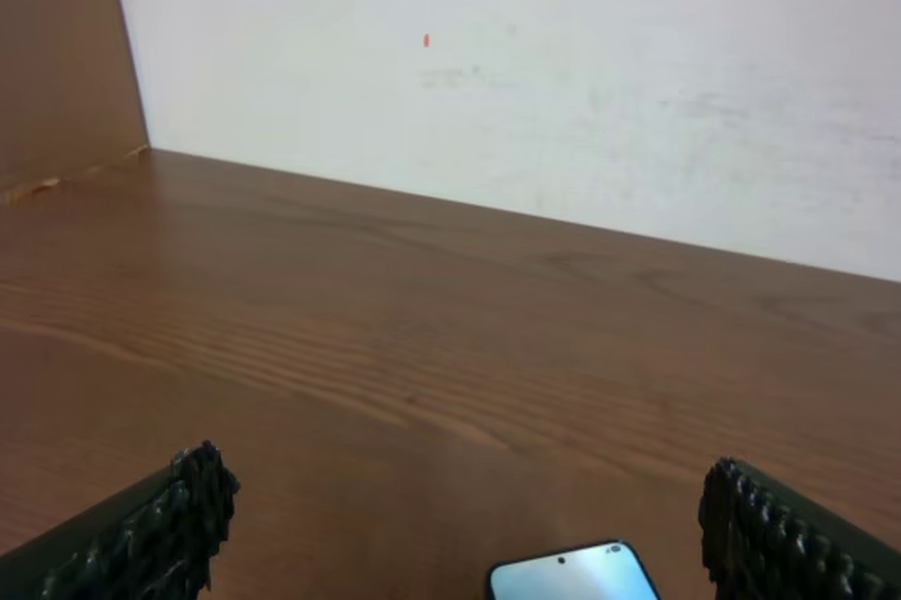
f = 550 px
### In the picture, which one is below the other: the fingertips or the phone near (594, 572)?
the phone near (594, 572)

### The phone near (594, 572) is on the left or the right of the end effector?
right

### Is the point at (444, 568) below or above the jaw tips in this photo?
below

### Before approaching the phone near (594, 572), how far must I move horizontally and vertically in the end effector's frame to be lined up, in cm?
5.9 cm right and 15.0 cm down

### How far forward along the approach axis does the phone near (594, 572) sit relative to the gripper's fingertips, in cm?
9.7 cm

